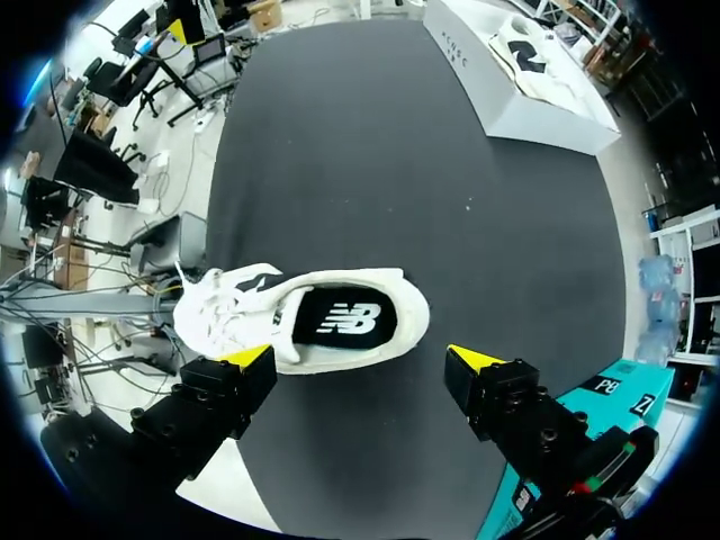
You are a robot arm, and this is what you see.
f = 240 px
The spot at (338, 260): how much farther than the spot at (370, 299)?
4.8 cm
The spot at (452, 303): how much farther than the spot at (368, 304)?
3.6 cm
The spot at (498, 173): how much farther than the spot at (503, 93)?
6.9 cm
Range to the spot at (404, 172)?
27.4 cm
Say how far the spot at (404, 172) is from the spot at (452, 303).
16.5 cm
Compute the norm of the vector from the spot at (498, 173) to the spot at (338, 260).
24.3 cm
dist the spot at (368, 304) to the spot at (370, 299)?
0.5 cm
